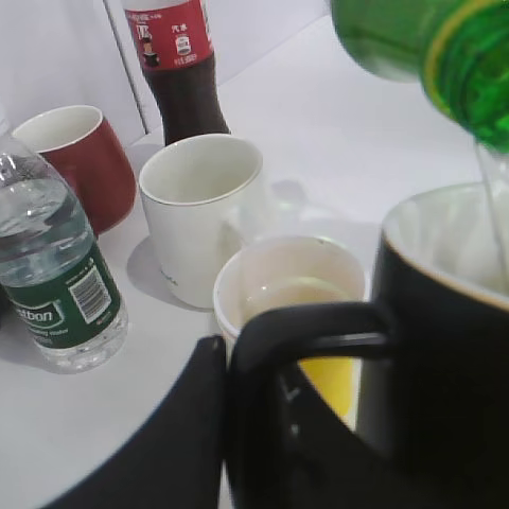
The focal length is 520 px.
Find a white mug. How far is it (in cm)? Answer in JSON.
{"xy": [197, 212], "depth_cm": 31.0}
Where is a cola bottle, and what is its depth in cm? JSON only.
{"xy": [181, 64], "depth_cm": 41.0}
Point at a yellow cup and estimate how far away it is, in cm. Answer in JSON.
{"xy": [298, 286], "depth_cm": 28.4}
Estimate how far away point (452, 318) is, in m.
0.082
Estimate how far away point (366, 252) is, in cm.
37.3
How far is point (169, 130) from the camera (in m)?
0.463
